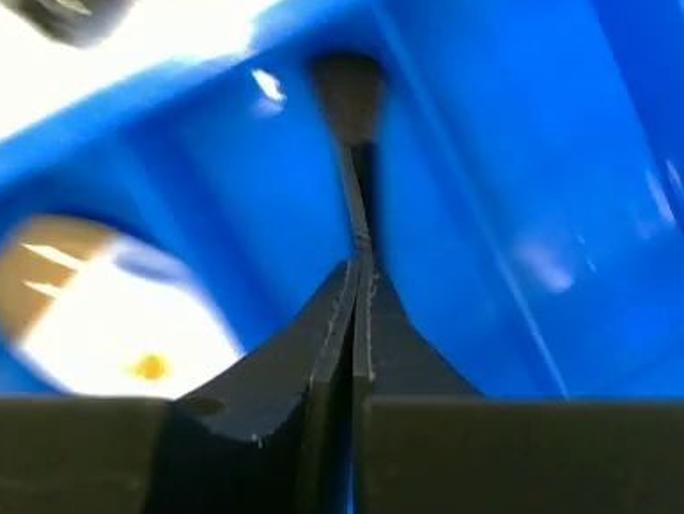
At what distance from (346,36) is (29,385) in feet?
0.524

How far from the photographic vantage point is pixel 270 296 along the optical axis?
27.1cm

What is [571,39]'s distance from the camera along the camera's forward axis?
0.818 ft

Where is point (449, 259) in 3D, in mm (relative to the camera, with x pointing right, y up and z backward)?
(42, -1, -272)

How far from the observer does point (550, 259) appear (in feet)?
0.903

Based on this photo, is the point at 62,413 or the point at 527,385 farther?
the point at 527,385

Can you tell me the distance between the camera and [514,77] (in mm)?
252

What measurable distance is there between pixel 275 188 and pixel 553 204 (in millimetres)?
108

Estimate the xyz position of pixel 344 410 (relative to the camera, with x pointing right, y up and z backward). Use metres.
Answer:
(0.000, -0.016, -0.075)

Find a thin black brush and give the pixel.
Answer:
(351,149)

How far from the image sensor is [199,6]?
23.9cm

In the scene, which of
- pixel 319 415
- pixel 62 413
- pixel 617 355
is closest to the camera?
pixel 62 413

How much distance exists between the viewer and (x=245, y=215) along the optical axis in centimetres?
26.1

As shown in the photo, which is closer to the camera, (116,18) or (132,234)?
(116,18)

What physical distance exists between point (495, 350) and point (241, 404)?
220mm

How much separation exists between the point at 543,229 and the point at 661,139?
0.185 ft

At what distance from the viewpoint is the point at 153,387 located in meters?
0.256

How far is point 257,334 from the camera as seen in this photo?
0.845ft
